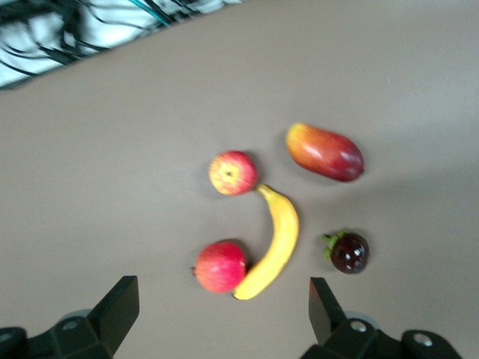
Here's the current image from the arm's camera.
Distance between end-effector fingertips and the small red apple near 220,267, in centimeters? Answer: About 27.3 cm
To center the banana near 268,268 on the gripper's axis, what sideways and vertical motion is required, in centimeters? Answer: Right: 5.1 cm; down: 9.6 cm
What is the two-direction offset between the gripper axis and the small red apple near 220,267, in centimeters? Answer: Left: 2.2 cm; down: 8.6 cm
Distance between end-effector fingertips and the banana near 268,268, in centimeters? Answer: About 29.8 cm
